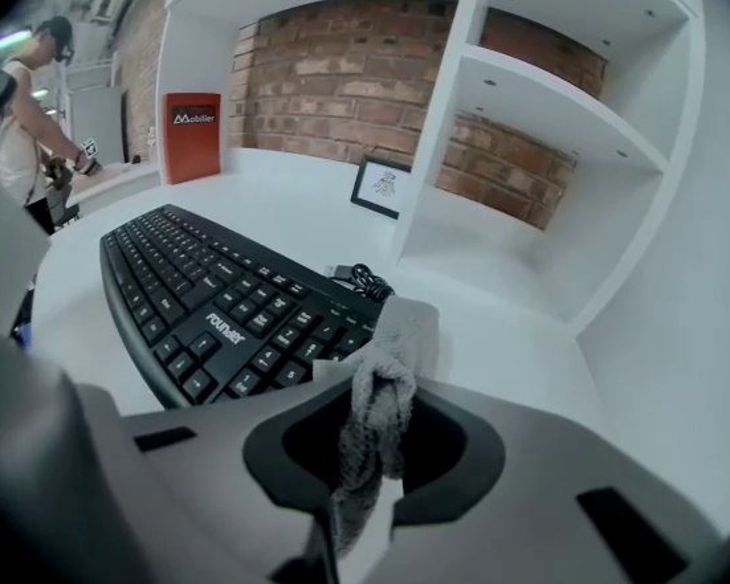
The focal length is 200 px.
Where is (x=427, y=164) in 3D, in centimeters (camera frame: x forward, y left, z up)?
(17.5, -6.2, 12.9)

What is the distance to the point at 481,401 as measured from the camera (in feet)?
0.23

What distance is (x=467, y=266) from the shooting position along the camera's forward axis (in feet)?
0.89

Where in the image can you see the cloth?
(404, 330)

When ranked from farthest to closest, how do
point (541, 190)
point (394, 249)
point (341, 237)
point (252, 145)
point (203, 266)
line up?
point (252, 145), point (541, 190), point (341, 237), point (394, 249), point (203, 266)

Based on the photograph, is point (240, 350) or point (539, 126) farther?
point (539, 126)

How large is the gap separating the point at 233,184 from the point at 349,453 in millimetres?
604

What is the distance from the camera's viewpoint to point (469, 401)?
70 millimetres

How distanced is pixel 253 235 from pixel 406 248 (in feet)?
0.71

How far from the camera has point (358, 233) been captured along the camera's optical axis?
314 mm

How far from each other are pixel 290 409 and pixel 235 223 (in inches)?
12.26

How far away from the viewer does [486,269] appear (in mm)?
278

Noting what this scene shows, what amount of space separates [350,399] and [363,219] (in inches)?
13.35

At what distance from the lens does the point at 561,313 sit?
22.3 centimetres

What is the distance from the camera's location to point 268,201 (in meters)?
0.37

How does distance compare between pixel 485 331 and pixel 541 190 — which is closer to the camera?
pixel 485 331

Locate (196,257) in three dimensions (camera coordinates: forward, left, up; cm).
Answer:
(17.4, 17.4, 3.3)

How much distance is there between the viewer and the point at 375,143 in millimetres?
434
